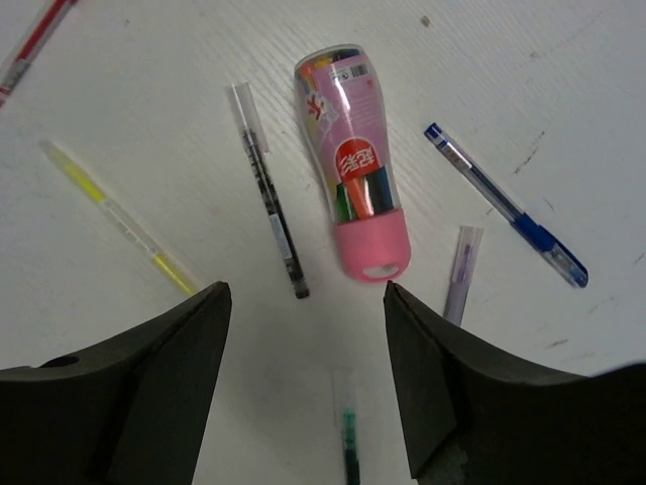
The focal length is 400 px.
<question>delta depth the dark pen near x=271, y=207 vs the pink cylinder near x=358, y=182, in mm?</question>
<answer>34</answer>
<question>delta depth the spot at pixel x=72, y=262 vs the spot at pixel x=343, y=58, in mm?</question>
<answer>51</answer>
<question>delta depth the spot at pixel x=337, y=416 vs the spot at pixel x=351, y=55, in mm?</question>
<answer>65</answer>
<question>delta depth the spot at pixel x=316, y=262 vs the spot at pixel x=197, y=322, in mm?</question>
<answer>152</answer>
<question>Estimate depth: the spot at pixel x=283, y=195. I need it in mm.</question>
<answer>258</answer>
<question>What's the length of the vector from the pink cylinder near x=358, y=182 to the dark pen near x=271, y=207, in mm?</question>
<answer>64</answer>
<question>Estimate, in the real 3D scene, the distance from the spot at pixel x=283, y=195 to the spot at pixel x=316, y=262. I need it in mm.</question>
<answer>49</answer>
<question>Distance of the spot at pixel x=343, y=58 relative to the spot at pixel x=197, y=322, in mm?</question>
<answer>163</answer>
